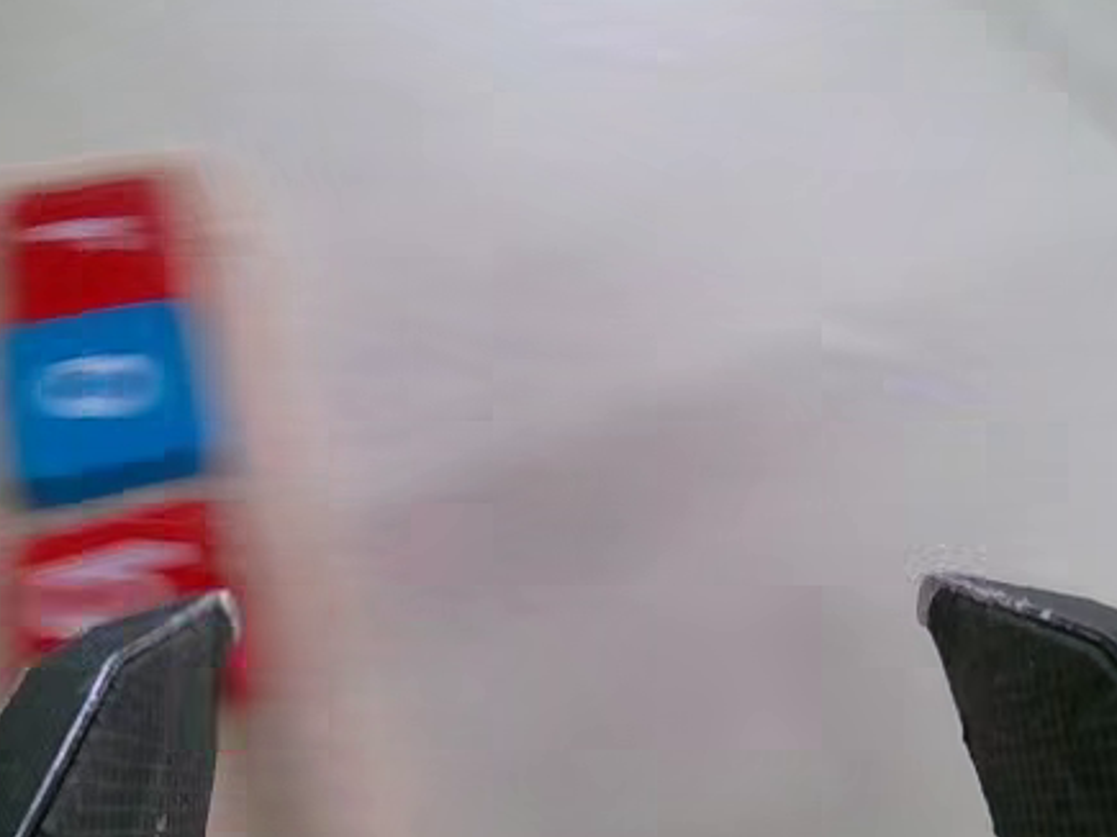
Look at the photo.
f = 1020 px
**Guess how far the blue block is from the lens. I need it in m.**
0.164

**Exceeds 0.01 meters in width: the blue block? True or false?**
True.

